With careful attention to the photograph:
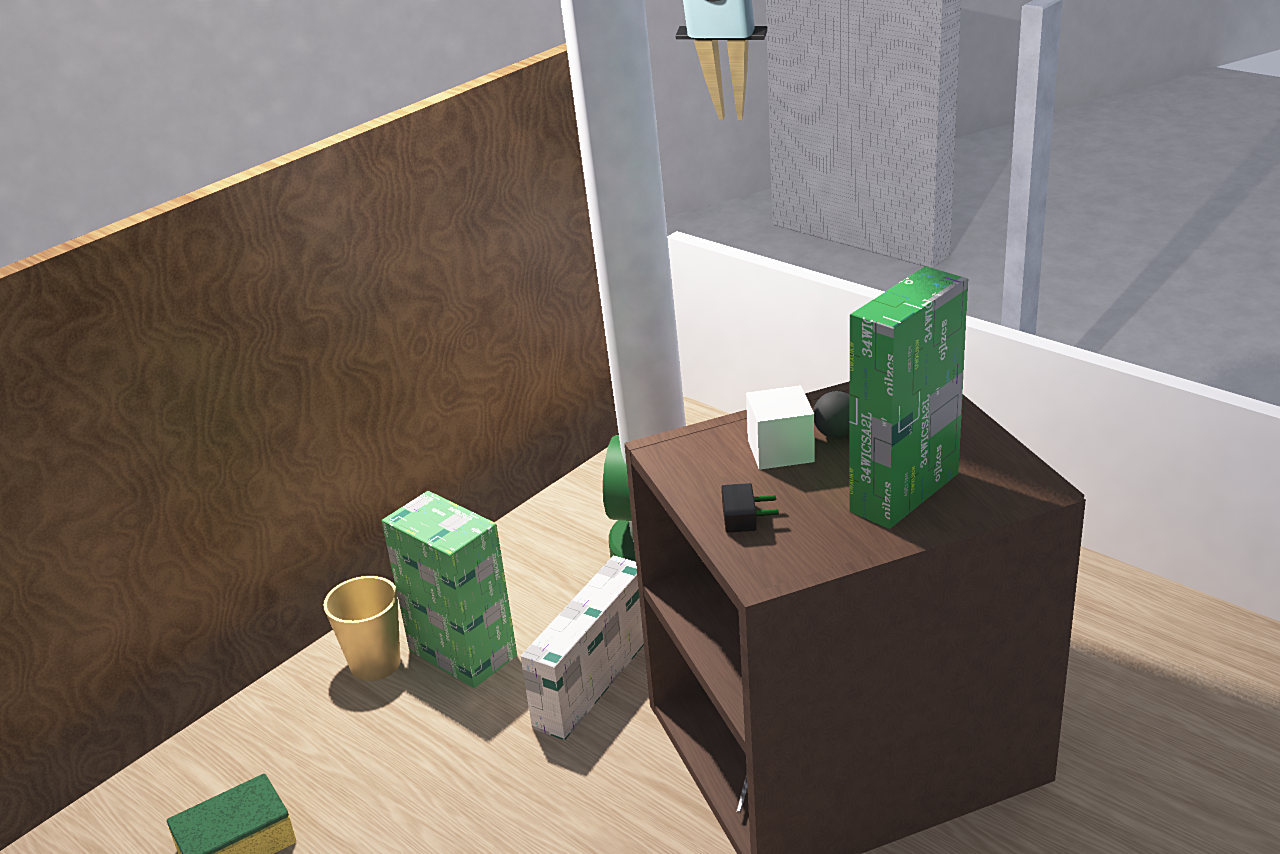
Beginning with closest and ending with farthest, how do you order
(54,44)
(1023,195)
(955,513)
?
(955,513), (1023,195), (54,44)

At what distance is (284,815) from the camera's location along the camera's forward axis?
124.6 cm

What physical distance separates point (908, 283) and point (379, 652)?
67.7 cm

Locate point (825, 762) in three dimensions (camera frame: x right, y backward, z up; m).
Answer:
(0.148, -1.137, -0.268)

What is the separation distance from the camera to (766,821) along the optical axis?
3.755ft

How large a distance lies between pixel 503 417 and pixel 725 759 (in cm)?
58.8

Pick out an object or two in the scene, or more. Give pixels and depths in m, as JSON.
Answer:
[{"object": "sponge", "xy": [235, 822], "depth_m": 1.241}, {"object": "plug", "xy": [742, 507], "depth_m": 1.092}]

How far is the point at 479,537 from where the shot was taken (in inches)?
53.49

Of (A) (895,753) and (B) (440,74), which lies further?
(B) (440,74)

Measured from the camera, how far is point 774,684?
107.2 cm

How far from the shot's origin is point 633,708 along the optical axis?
4.532 ft

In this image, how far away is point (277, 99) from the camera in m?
3.733

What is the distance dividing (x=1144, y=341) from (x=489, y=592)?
2611mm

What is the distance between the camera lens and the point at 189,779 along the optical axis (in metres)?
1.346

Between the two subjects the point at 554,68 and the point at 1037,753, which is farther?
the point at 554,68

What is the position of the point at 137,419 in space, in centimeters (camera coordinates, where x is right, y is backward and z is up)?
(-47.4, -134.3, 0.7)

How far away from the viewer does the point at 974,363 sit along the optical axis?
1529mm

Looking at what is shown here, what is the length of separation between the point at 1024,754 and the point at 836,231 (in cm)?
306.5
